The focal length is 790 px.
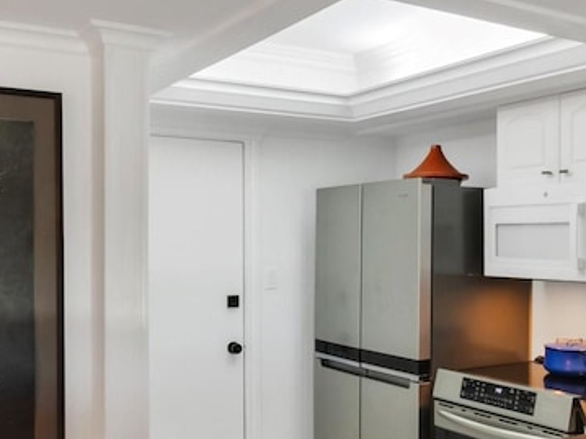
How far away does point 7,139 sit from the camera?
2398 millimetres

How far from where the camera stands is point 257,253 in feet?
14.1

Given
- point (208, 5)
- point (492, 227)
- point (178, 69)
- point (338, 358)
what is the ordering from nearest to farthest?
point (208, 5), point (178, 69), point (492, 227), point (338, 358)

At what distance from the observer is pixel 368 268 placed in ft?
12.2

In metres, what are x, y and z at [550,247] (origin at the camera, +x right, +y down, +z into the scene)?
(1.04, 0.11, 3.12)

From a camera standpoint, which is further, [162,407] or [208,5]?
[162,407]

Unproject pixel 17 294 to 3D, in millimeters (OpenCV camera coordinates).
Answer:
(-795, 220, 2373)

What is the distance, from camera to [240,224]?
4266 millimetres

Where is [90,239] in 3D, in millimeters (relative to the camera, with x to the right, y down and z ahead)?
(-615, 62, 2495)

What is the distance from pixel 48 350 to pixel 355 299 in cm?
176

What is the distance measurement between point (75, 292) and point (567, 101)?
6.63ft

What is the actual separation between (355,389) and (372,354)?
25cm

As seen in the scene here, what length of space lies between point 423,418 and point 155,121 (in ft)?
6.26

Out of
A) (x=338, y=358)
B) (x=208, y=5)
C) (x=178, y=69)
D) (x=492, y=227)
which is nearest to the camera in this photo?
(x=208, y=5)

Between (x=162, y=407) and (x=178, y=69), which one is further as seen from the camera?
(x=162, y=407)

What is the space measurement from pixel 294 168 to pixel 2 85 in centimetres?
215

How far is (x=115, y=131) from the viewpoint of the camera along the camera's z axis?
2.46 m

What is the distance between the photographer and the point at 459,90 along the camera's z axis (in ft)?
10.9

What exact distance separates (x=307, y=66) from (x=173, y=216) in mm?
1014

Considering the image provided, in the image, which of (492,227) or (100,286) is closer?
(100,286)

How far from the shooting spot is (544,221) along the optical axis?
3133 mm

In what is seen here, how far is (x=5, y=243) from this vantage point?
237 centimetres

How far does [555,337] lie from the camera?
3545 mm
